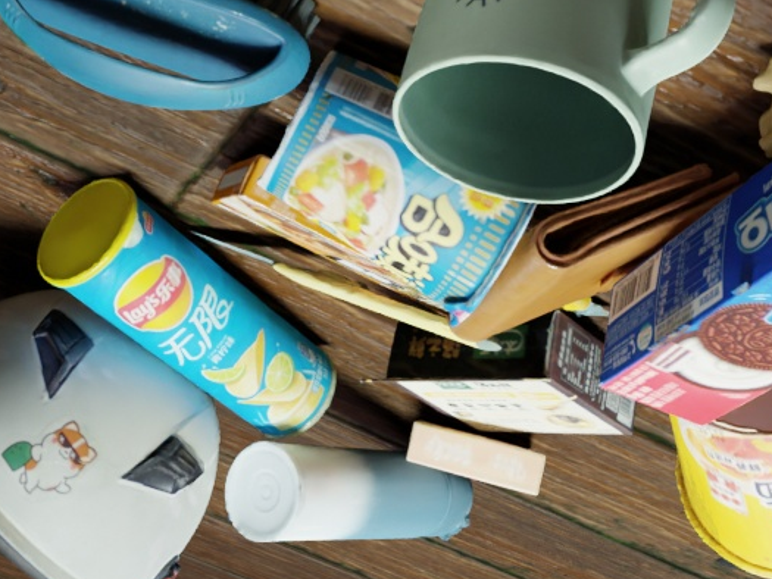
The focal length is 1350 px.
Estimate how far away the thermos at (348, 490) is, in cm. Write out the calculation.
Edge pixels: (224, 490), (473, 490)
Physical size across the line of sight ≈ 17.4 cm
Size in pixels = 473 - 224 = 249 px
Depth = focal length · physical size / size in pixels = 1350 · 17.4 / 249 = 94.3 cm
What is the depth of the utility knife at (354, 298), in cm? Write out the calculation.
Edge pixels: (194, 233), (508, 348)
Physical size across the line of sight ≈ 19.0 cm
Size in pixels = √((508 - 194)² + (348 - 233)²) = 334 px
Depth = focal length · physical size / size in pixels = 1350 · 19.0 / 334 = 76.8 cm
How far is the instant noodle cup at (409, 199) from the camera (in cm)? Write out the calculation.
Edge pixels: (296, 111), (508, 258)
Physical size across the line of sight ≈ 11.6 cm
Size in pixels = √((508 - 296)² + (258 - 111)²) = 258 px
Depth = focal length · physical size / size in pixels = 1350 · 11.6 / 258 = 60.7 cm
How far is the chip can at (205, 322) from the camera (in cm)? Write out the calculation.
Edge pixels: (58, 207), (314, 425)
Physical size across the line of sight ≈ 20.7 cm
Size in pixels = √((314 - 58)² + (425 - 207)²) = 336 px
Depth = focal length · physical size / size in pixels = 1350 · 20.7 / 336 = 83.2 cm
